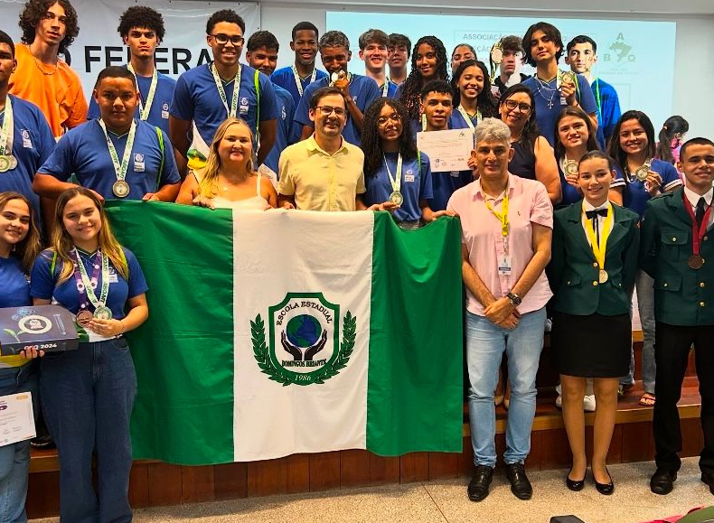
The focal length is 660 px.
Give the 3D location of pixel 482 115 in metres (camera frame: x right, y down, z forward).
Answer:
(0.72, -0.84, 3.81)

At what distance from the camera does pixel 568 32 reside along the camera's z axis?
7.71m

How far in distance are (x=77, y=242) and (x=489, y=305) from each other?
182 centimetres

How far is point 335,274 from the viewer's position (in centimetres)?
314

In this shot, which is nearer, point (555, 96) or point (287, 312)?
point (287, 312)

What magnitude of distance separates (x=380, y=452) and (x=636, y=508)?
1.22 meters

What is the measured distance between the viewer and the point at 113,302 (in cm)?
269

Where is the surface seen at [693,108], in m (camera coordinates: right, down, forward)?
(4.22, -1.92, 8.28)

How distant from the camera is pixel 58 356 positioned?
8.65 ft

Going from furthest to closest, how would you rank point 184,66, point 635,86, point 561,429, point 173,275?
point 635,86, point 184,66, point 561,429, point 173,275

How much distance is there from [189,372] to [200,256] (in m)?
0.53

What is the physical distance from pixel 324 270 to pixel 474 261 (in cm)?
72

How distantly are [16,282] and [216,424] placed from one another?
1.07m

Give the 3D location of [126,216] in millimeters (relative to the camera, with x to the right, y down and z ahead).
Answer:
(-1017, -199, 2924)

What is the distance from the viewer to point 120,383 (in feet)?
8.94

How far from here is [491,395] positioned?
322 cm

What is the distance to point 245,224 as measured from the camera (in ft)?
9.95

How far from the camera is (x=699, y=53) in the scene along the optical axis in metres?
8.16

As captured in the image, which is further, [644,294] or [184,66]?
[184,66]

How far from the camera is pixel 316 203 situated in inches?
127

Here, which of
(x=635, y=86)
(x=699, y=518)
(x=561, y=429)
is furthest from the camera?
(x=635, y=86)

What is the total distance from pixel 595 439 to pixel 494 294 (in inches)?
35.9

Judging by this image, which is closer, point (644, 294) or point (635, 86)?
point (644, 294)
